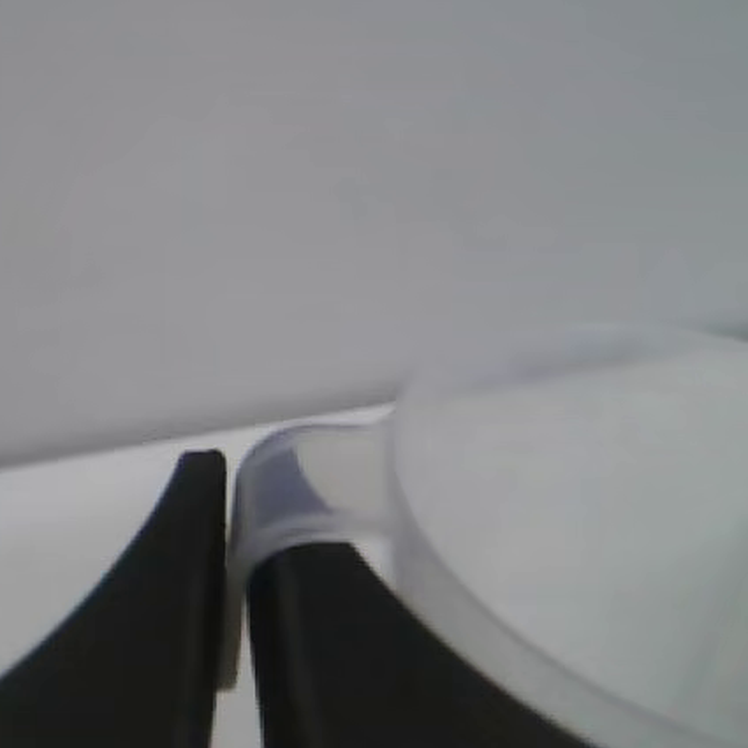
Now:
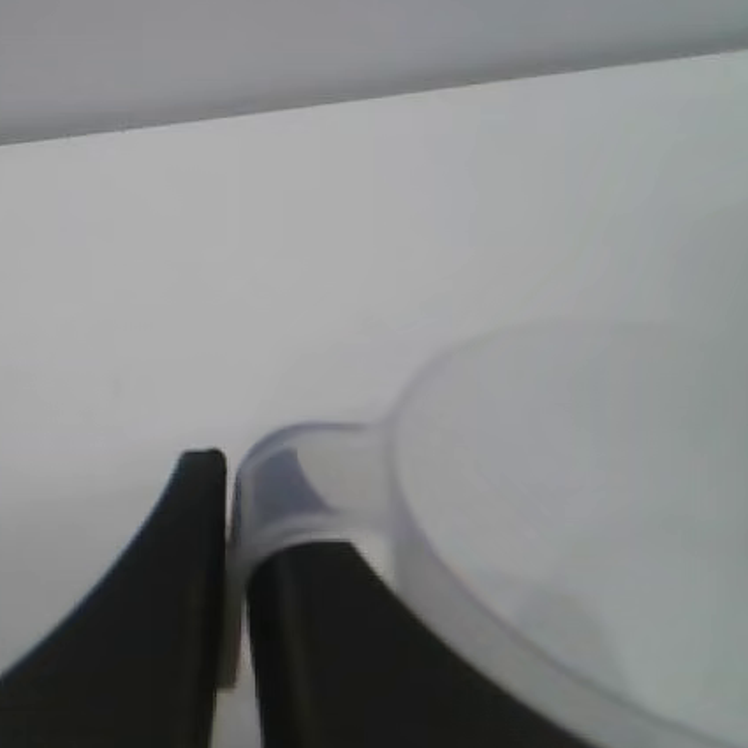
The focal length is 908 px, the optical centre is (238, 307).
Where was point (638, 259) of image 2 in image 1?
[546, 629]
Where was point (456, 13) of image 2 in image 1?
[401, 329]
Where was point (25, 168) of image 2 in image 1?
[0, 495]
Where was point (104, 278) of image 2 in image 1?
hidden
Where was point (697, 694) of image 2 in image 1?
out of view
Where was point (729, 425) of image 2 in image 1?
out of view
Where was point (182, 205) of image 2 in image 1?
hidden
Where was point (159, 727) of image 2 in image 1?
on the gripper
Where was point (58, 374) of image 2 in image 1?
out of view
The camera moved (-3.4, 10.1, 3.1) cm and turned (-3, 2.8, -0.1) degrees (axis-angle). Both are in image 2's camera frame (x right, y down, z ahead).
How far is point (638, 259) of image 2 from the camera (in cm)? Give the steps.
Match in image 1: (546, 629)
Lens distortion: small
Corrected for the turn = (546, 629) rotated by (3, -2.8, 0.1) degrees = (492, 573)
Parallax in y = 573 - 259 = 314 px
Pixels from centre = 573 - 307 = 266 px
Depth = (focal length · move down - pixels from centre · move ahead) / parallax = (908 · 10.1 - 266 · 3.1) / 314 = (9170.8 - 824.6) / 314 = 8346.2 / 314 = 26.6 cm
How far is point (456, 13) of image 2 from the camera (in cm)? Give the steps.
Match in image 1: (401, 329)
Lens distortion: small
Corrected for the turn = (401, 329) rotated by (3, -2.8, 0.1) degrees = (356, 282)
Parallax in y = 282 - 13 = 269 px
Pixels from centre = 282 - 307 = -25 px
Depth = (focal length · move down - pixels from centre · move ahead) / parallax = (908 · 10.1 - (-25) · 3.1) / 269 = (9170.8 - (-77.5)) / 269 = 9248.3 / 269 = 34.4 cm
